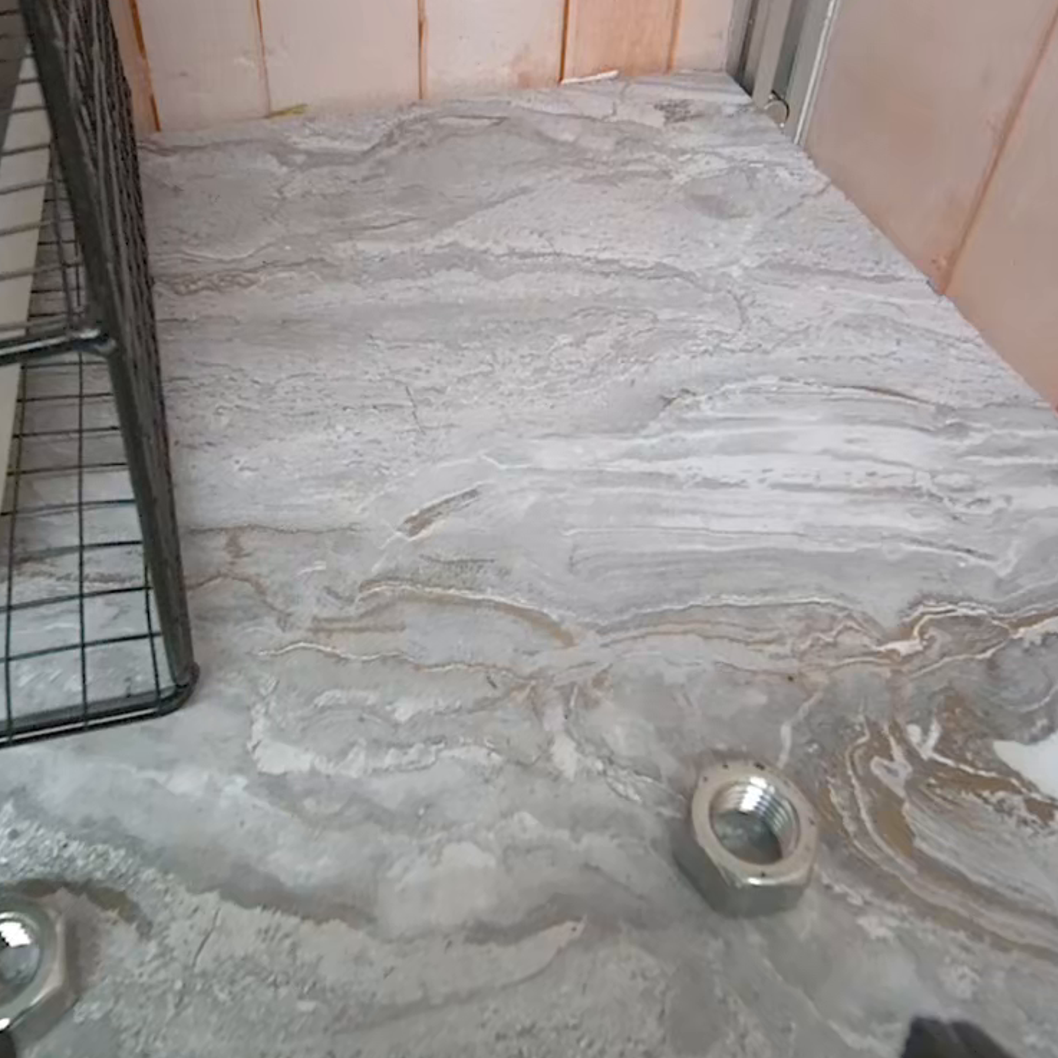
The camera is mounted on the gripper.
### What's the small silver nut at (745,849)'s width? Report lengths in m.
Best guess: 0.027 meters.

### What depth would a depth sensor at the camera report for the small silver nut at (745,849)? Report lengths in m.
Depth: 0.189 meters.

